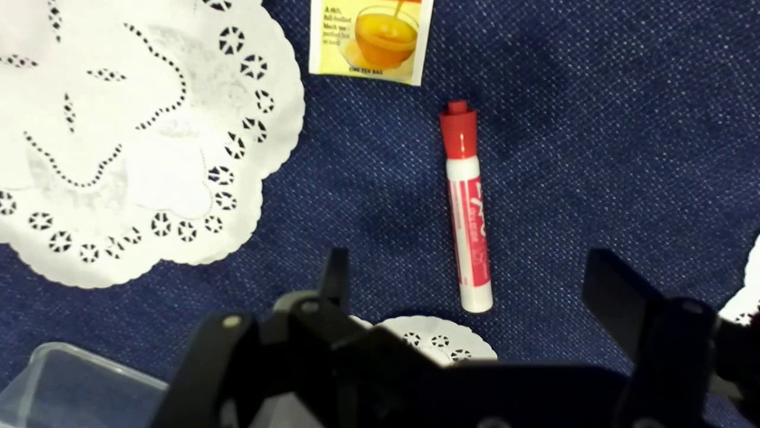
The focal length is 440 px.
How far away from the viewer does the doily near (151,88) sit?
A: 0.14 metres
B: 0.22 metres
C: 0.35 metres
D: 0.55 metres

B

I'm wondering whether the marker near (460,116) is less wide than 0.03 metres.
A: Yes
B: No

A

